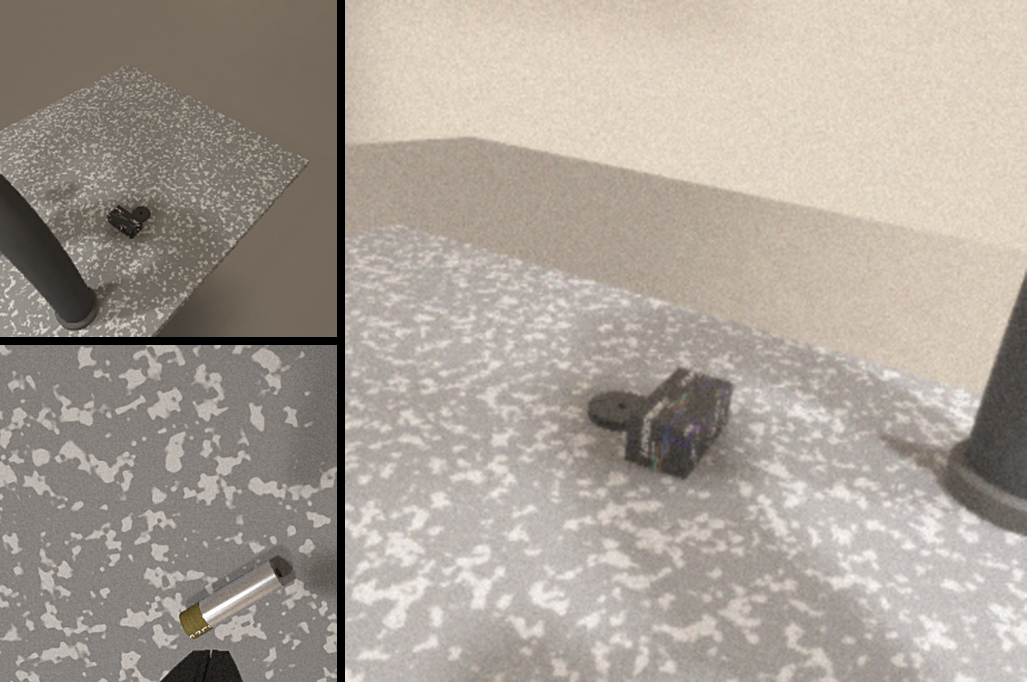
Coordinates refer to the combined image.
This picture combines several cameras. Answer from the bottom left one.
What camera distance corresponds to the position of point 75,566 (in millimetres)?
259

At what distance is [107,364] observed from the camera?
0.238 meters

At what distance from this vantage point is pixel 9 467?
10.09 inches

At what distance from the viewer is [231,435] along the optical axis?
0.761 ft

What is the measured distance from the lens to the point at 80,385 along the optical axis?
242 millimetres

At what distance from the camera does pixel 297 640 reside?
24.3 cm

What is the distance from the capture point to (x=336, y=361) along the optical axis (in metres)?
0.216

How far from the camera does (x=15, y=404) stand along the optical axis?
0.250 metres

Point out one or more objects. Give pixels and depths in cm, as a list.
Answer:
- battery (231,600): 23.1 cm
